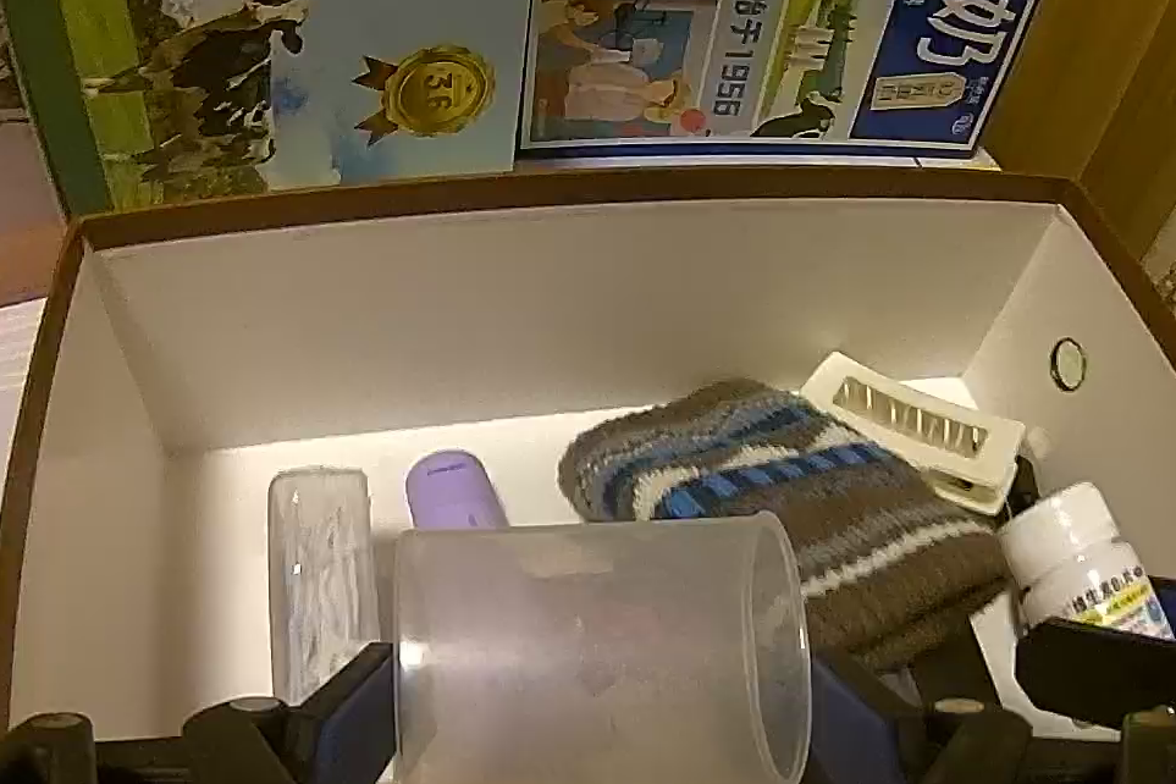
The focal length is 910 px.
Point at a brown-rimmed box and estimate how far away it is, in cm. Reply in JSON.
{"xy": [215, 347], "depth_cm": 28.0}
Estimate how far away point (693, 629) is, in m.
0.147
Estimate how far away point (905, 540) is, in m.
0.244
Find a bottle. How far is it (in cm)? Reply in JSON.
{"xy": [1070, 556], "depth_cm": 16.7}
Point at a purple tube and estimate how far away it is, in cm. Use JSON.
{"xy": [452, 496], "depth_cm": 29.5}
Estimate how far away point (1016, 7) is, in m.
0.421
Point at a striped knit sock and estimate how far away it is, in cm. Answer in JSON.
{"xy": [893, 568], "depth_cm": 23.6}
